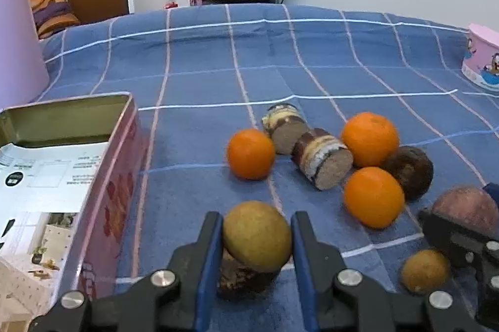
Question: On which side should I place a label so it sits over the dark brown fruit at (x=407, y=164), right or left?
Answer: right

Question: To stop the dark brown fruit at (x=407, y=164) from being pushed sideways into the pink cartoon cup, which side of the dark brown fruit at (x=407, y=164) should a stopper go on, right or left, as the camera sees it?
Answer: right

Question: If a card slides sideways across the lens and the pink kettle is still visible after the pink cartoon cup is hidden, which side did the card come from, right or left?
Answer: right

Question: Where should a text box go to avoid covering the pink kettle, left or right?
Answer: right

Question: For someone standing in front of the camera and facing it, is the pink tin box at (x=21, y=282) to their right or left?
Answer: right

